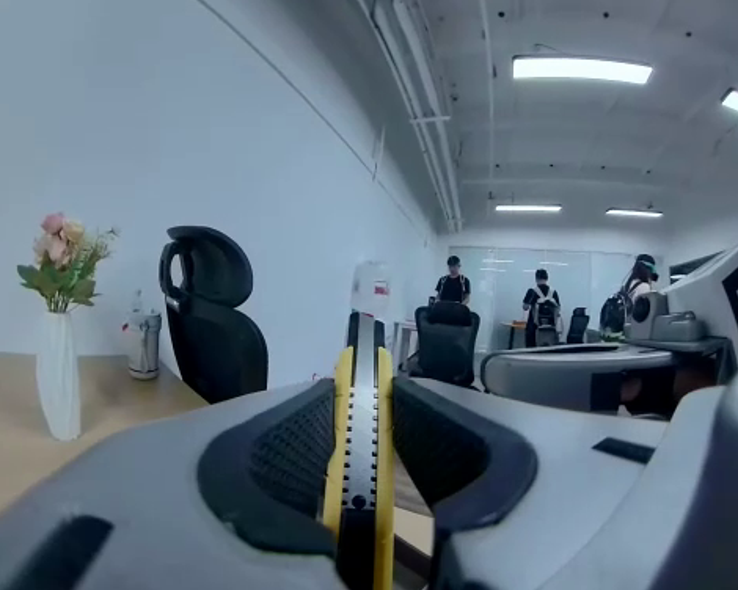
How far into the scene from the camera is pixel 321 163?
4.289 feet

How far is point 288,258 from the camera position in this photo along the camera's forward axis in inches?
46.51

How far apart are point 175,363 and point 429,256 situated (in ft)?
13.566

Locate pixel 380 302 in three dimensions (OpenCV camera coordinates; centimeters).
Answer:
(8.9, 5.4, 178.8)

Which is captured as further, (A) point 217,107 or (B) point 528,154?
(B) point 528,154

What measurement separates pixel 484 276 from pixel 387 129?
343.5 centimetres

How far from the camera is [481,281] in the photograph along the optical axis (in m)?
4.495

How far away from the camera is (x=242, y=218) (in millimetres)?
897

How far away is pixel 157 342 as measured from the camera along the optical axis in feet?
1.640

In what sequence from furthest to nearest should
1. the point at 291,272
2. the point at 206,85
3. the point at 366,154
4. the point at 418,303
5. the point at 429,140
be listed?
the point at 418,303 → the point at 429,140 → the point at 366,154 → the point at 291,272 → the point at 206,85

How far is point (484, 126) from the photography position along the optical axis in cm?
276.6

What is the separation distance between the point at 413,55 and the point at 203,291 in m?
1.941

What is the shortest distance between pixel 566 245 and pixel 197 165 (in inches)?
216.47

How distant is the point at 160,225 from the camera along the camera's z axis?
1.964 ft

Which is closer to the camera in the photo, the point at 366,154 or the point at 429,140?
the point at 366,154

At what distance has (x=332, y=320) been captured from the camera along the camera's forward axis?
1.639m

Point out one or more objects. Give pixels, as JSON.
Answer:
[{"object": "yellow utility knife", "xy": [358, 451]}]

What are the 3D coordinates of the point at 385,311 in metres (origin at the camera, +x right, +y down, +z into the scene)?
(0.124, 0.125, 1.790)
